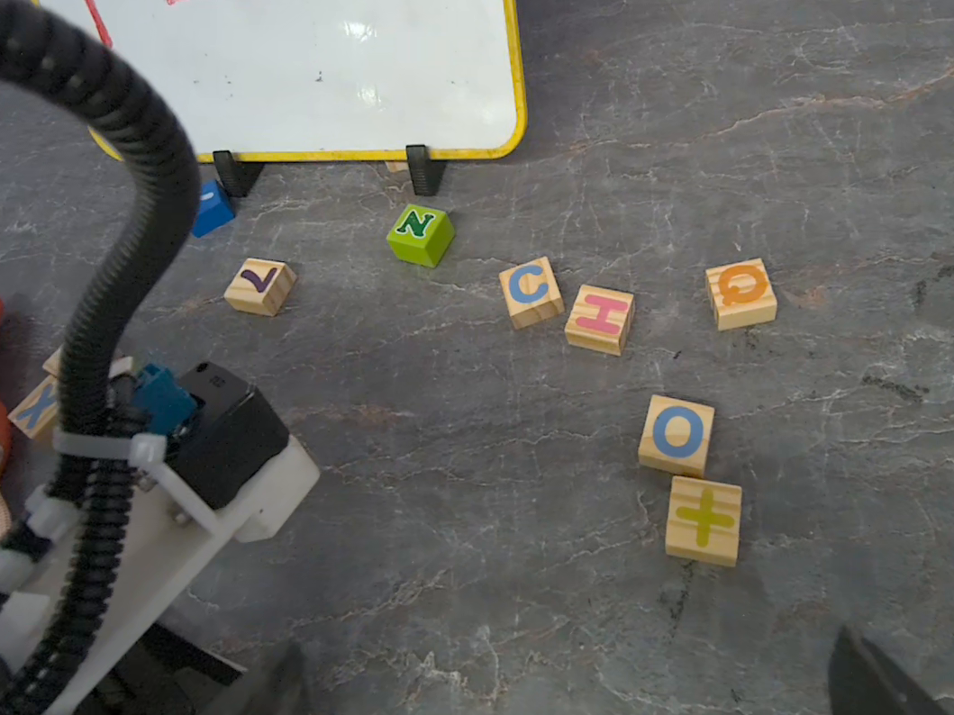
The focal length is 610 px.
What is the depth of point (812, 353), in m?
0.31
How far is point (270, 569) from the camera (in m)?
0.29
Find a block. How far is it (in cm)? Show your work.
Position in the image: (702, 535)
Opposite edges: (668, 516), (739, 525)
Span in pixels = sqrt((739 - 668)**2 + (525 - 516)**2) = 72 px
Real span ~ 3.0 cm
Distance = focal length * real span / span in pixels = 610 * 3.0 / 72 = 25.4 cm
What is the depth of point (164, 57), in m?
0.40
